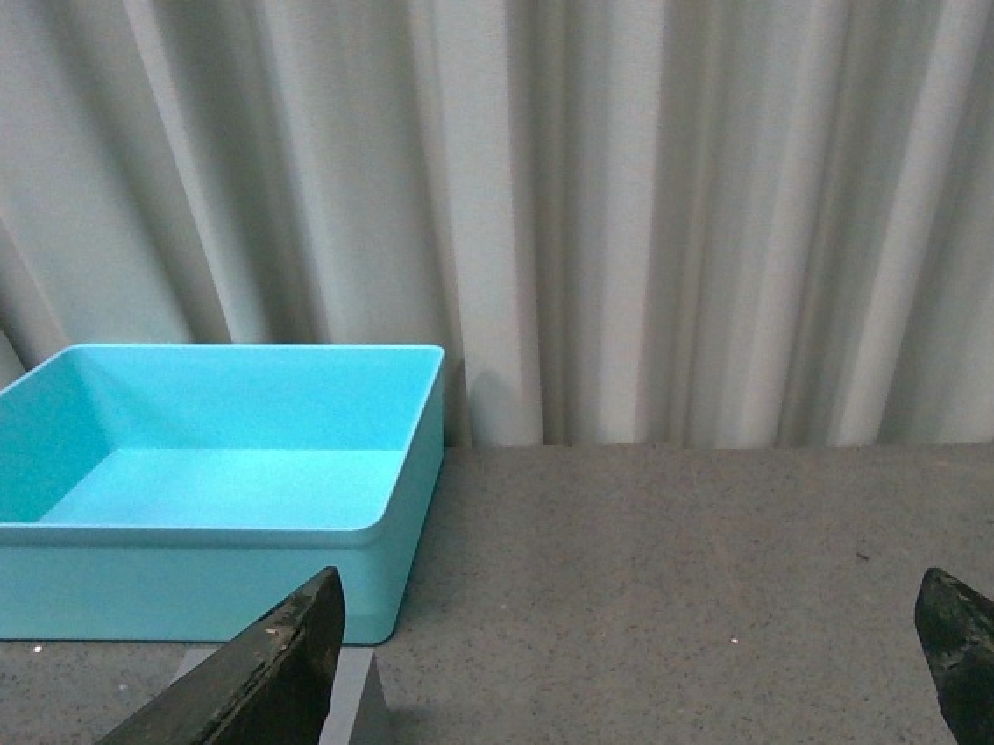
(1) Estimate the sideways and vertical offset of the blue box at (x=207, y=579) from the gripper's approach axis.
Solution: 0.213 m left, 0.207 m down
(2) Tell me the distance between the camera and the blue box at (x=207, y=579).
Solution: 0.402 m
